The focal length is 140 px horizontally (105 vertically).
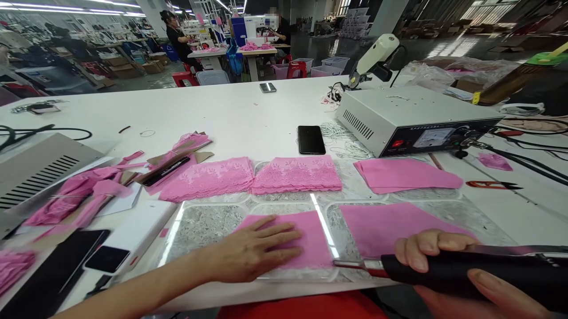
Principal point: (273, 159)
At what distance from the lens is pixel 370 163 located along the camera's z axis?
356 millimetres

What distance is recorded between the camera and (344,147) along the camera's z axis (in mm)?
440

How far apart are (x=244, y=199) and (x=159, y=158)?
0.940 feet

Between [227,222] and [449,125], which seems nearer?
[227,222]

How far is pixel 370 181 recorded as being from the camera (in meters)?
0.325

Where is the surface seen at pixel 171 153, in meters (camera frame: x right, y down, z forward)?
(-0.292, -0.023, 0.398)

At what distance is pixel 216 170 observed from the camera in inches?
13.49

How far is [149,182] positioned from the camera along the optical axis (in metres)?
0.353

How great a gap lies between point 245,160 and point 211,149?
0.634ft

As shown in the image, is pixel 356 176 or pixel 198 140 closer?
pixel 356 176

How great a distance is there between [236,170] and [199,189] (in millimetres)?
98

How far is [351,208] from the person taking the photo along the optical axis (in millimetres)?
286

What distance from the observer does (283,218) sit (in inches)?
10.62

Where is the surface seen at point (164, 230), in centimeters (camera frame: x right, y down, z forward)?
(-21.8, 18.7, 27.7)

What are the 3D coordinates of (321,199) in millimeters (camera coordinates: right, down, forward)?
(103, 115, 301)

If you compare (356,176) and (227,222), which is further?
(356,176)

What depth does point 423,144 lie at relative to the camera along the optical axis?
35.8cm

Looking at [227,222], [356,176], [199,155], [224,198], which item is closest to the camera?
[227,222]

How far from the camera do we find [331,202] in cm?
29.6

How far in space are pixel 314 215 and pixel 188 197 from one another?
27.5cm

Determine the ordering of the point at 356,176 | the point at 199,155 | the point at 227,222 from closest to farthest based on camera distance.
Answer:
the point at 227,222 → the point at 356,176 → the point at 199,155

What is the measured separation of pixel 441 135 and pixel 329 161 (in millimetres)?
288

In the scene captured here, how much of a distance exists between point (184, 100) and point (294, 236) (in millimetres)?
1444
